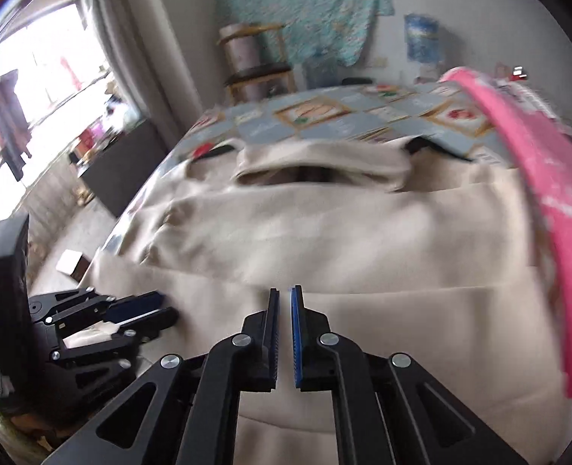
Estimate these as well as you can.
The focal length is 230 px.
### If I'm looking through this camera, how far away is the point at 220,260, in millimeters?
213

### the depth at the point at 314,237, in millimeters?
205

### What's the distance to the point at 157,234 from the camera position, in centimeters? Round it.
24

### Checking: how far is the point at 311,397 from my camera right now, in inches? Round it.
4

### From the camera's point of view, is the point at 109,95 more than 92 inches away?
Nope

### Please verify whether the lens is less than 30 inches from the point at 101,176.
Nope

